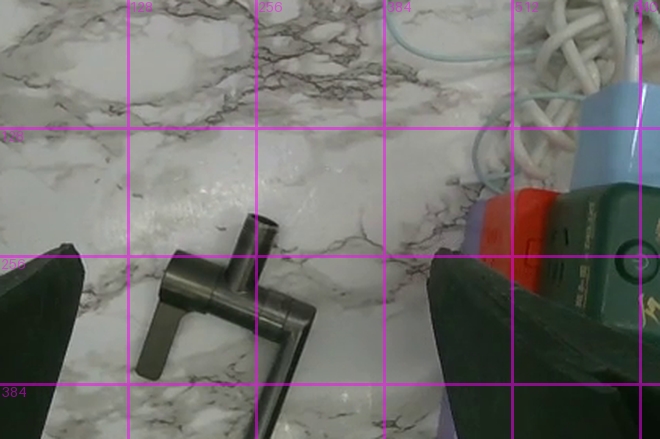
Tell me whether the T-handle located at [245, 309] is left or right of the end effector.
left
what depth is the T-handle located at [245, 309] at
338 millimetres
